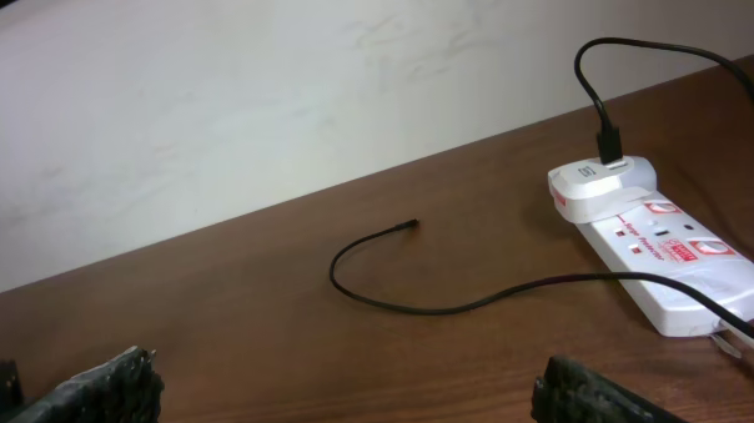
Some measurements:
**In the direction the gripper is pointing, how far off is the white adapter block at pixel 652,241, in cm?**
The approach depth from the fingertips to the white adapter block at pixel 652,241 is about 18.3 cm.

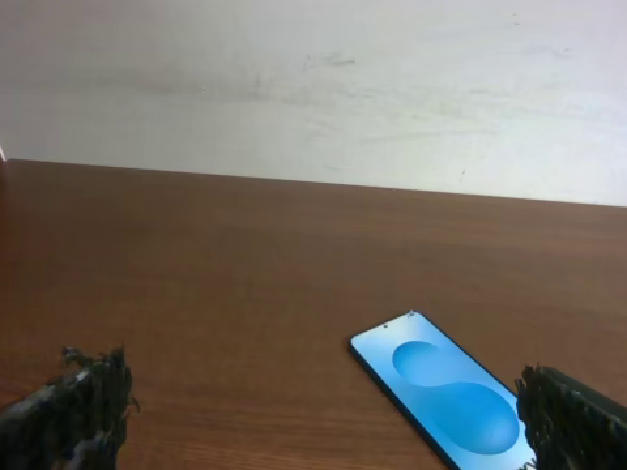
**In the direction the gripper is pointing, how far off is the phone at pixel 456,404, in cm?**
The approach depth from the fingertips to the phone at pixel 456,404 is about 14.2 cm.

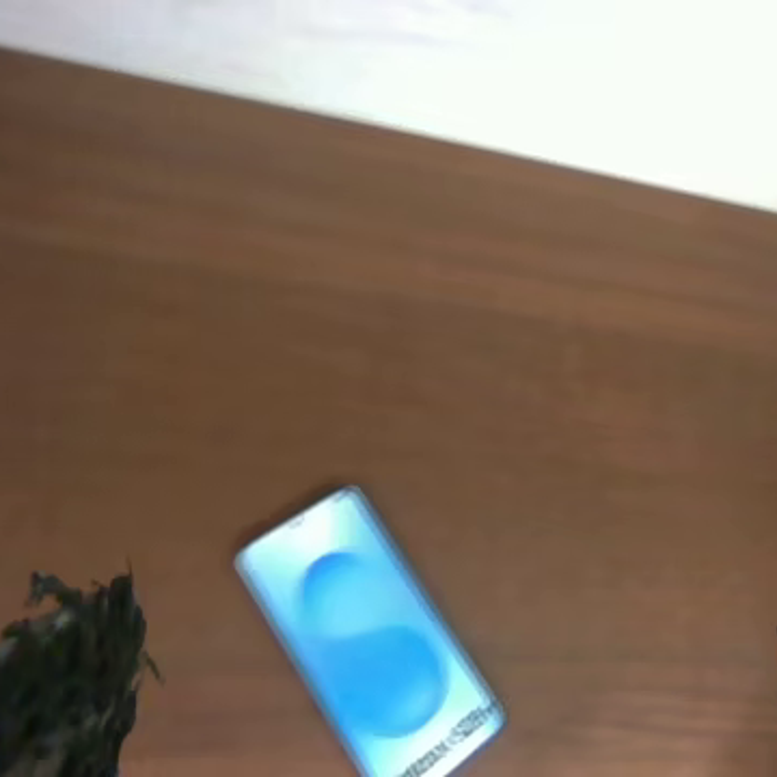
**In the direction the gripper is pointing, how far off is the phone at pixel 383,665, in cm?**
The approach depth from the fingertips to the phone at pixel 383,665 is about 20.0 cm.

